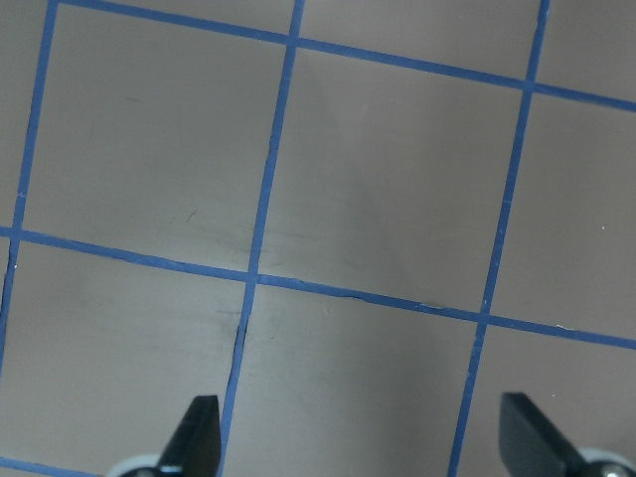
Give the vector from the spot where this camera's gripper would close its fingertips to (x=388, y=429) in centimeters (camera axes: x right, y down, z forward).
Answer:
(5.6, 14.1, 31.6)

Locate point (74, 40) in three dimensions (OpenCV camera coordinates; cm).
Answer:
(-24.6, -19.6, 45.3)

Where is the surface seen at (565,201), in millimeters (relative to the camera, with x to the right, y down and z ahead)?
(248, -37, 467)

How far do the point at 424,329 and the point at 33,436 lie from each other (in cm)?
41.9

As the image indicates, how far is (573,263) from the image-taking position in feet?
1.543

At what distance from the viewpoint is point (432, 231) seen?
46.7 cm

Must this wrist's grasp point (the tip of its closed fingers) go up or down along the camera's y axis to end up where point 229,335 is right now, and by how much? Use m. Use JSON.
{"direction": "down", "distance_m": 0.041}

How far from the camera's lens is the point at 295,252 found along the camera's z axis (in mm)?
466

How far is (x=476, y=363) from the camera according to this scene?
1.555ft

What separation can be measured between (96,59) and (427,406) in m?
0.485

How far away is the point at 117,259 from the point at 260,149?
183 millimetres

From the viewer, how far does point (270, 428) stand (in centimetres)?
47.5

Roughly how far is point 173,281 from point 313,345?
15.7 centimetres

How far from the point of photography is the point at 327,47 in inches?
17.98

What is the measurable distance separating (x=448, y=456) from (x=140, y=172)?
43.0cm

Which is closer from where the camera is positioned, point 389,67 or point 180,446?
point 180,446

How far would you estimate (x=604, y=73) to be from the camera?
461 millimetres

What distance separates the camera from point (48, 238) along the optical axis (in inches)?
18.22

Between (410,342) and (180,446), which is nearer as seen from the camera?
(180,446)

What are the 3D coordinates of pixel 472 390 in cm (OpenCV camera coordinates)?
(15.5, 15.8, 47.5)

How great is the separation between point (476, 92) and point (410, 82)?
0.067 m

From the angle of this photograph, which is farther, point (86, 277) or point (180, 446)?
point (86, 277)

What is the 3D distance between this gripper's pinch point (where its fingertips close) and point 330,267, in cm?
30.8

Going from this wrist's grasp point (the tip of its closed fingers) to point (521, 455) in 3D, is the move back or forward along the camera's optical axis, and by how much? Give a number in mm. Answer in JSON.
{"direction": "back", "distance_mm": 31}

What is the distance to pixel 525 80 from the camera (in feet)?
1.511
